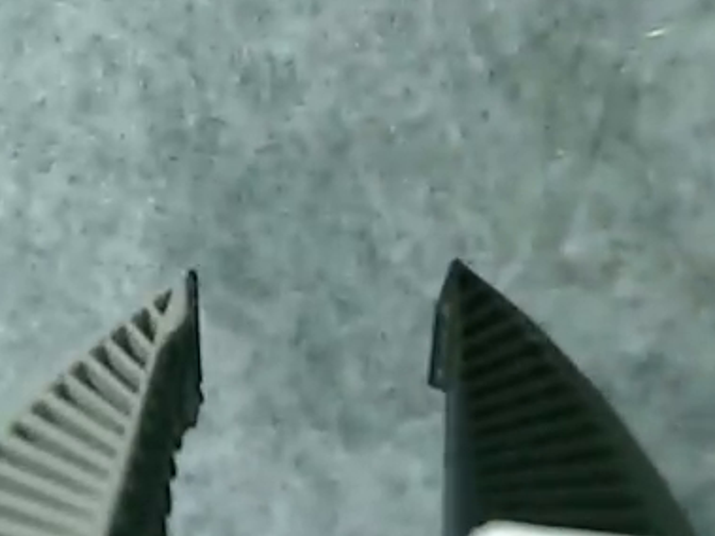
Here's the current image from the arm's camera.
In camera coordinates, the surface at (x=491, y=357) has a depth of 109 millimetres.
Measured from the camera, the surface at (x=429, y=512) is 141 millimetres away.
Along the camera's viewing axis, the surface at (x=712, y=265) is 136 millimetres out.
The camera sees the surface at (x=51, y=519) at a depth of 82 millimetres.
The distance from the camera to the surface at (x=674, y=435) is 142 millimetres.
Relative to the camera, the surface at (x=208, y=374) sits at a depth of 130 millimetres.
